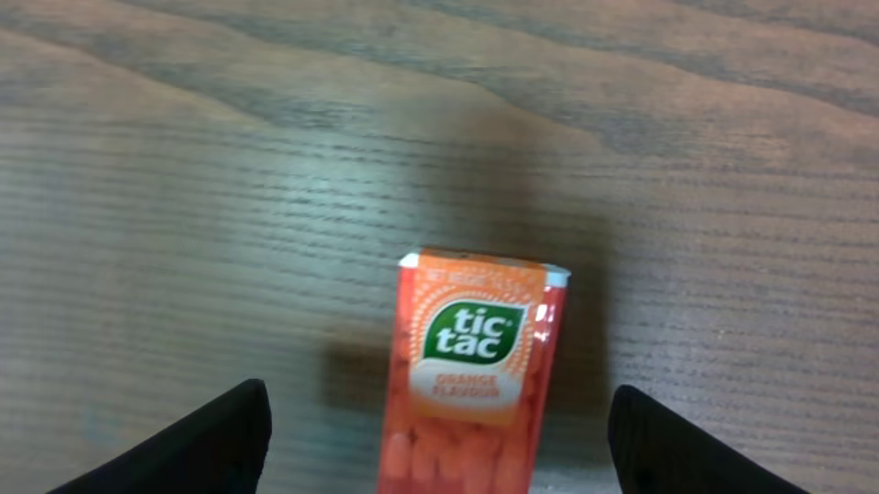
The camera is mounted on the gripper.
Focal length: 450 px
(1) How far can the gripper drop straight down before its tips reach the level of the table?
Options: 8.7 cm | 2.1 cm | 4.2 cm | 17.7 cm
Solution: 2.1 cm
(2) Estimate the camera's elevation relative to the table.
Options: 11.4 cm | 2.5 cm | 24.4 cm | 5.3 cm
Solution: 11.4 cm
